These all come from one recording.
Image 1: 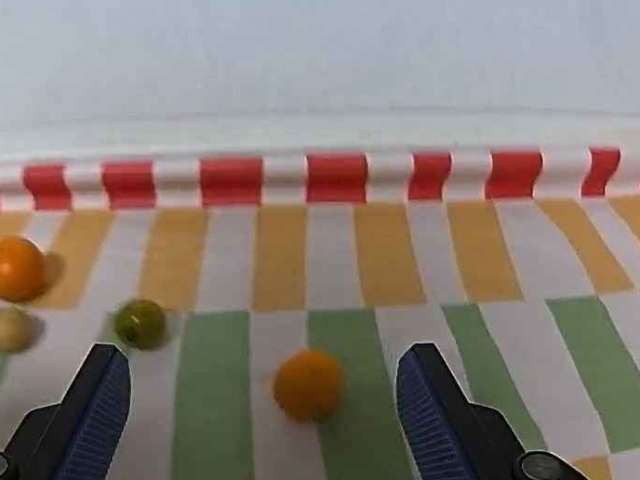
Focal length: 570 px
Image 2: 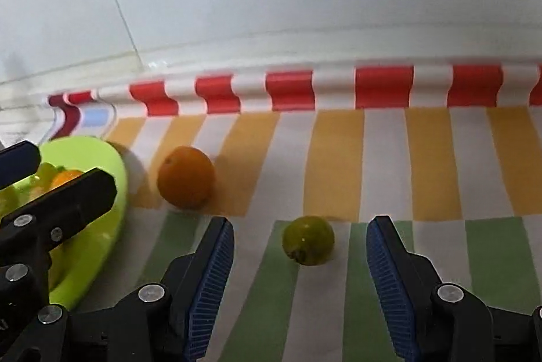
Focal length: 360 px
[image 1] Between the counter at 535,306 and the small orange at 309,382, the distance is 6.2 inches.
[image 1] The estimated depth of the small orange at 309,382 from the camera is 9.9 inches.
